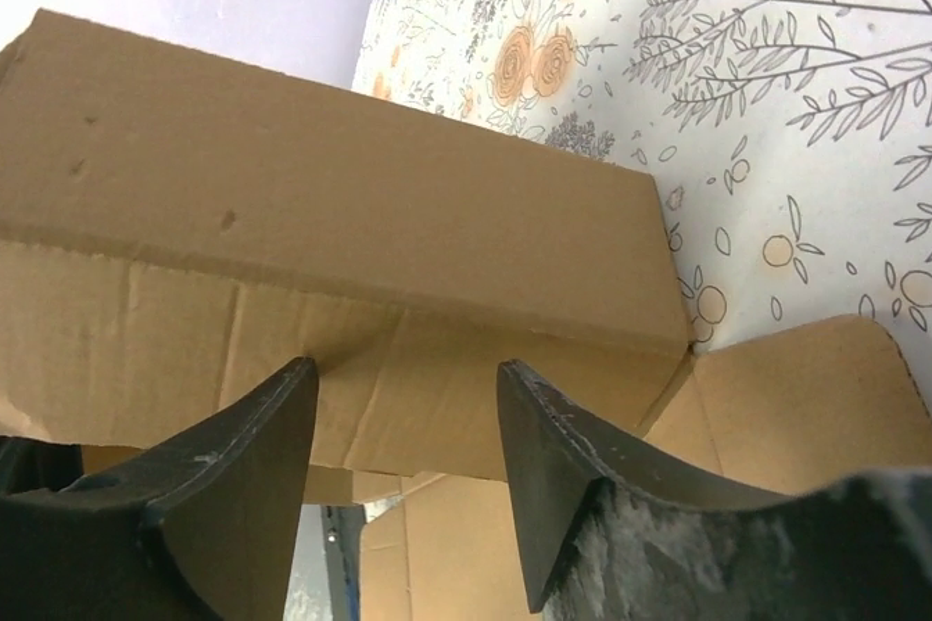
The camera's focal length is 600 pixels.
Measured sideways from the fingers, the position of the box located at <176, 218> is 2.1 inches left.
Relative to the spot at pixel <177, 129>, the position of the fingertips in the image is lower.
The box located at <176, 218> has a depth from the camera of 5.4 inches.
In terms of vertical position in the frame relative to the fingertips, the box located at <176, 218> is further up.
